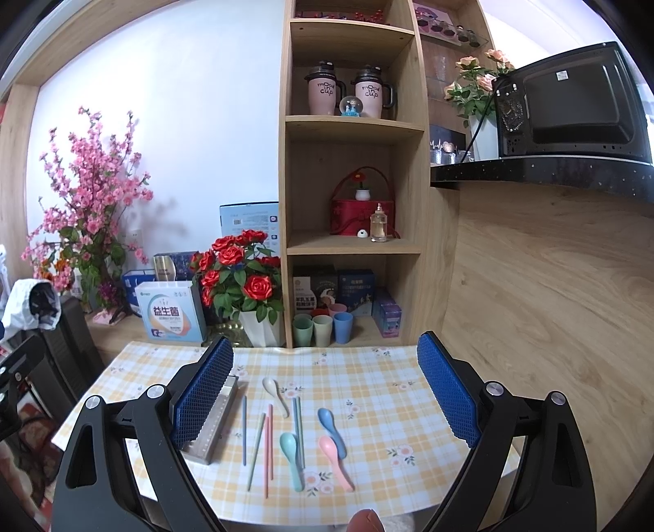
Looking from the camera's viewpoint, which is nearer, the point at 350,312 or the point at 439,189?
the point at 439,189

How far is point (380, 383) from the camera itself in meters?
0.67

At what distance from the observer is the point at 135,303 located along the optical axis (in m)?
1.02

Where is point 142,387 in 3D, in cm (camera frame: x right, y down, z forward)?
(-55.4, 35.5, 56.9)

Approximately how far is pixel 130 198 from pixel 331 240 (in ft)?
2.92

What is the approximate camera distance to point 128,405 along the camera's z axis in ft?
0.20

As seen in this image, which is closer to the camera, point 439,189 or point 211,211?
point 439,189

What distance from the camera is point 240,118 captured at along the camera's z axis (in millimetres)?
903

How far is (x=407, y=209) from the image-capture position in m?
0.83

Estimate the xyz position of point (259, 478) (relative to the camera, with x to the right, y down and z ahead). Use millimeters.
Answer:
(-128, 417, 373)

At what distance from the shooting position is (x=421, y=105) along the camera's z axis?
61.0 centimetres

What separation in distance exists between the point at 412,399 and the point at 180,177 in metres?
1.23

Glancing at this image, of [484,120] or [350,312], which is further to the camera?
[350,312]

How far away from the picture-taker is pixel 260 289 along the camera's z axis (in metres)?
0.68

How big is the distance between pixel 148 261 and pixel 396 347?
1090 millimetres

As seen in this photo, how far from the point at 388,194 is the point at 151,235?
3.671 ft

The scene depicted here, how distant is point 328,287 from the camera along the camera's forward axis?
988 mm
